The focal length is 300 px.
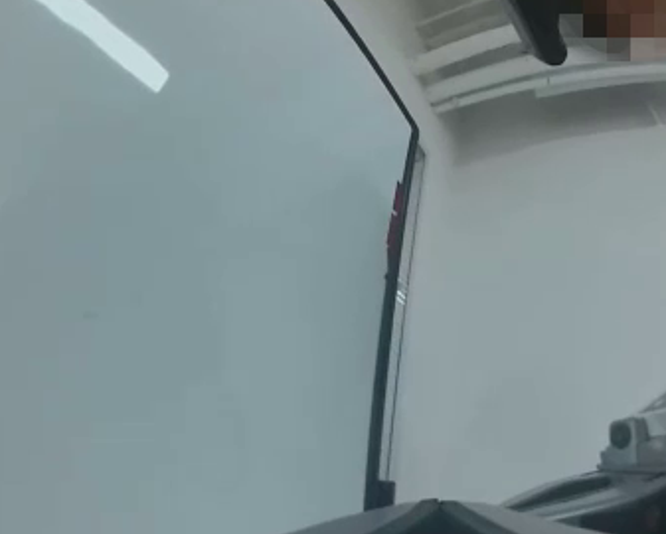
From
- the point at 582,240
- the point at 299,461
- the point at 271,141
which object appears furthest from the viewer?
the point at 582,240

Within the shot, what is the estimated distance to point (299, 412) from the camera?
9.61 inches

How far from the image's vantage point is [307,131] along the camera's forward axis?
1.118 feet

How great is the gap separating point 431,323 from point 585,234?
704mm

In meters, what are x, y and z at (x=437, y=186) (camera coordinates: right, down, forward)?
(0.455, -0.385, 1.344)

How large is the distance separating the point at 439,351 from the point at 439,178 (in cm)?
82.2

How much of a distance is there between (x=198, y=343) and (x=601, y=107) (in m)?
1.946

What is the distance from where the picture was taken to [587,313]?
739mm

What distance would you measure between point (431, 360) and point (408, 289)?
0.274m

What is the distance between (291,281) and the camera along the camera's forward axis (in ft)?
0.922

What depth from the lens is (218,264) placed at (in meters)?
0.237

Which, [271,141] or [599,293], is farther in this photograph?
[599,293]

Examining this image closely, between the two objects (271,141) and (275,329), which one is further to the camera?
(271,141)

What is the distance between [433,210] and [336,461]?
118.6cm

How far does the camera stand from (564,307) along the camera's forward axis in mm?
809

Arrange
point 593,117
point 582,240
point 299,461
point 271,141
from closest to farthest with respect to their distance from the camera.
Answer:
point 299,461 < point 271,141 < point 582,240 < point 593,117

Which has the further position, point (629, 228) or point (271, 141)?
point (629, 228)

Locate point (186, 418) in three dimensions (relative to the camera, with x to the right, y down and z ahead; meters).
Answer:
(-0.103, 0.092, 0.185)

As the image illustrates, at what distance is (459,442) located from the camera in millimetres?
810

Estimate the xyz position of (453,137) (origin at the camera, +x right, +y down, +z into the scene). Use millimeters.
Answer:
(628, -769, 1622)

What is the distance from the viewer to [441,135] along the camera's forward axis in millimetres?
1501

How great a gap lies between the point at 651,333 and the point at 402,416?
0.860 meters

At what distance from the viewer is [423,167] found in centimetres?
129.4
